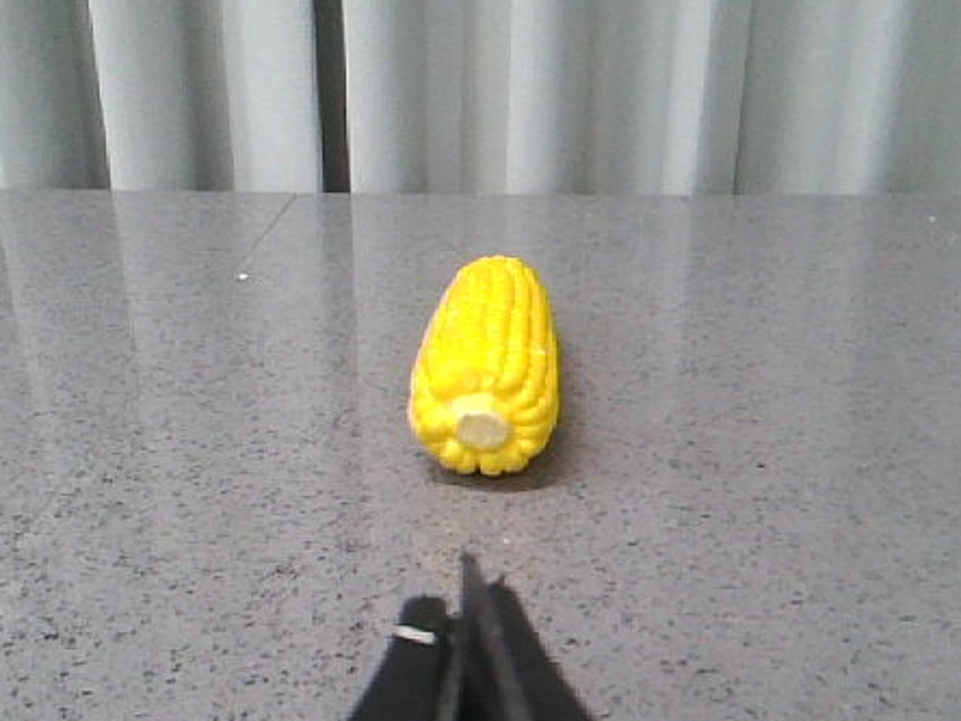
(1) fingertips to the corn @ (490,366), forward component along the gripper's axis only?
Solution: 22.9 centimetres.
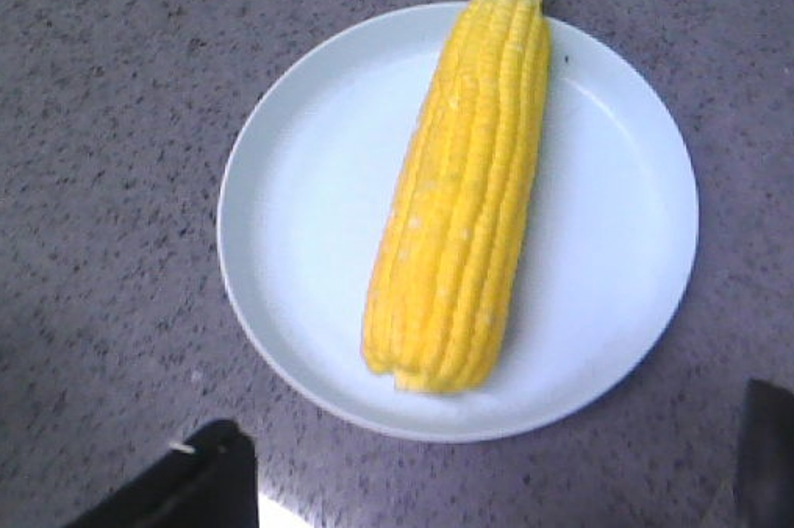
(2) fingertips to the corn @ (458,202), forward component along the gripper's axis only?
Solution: 16.0 centimetres.
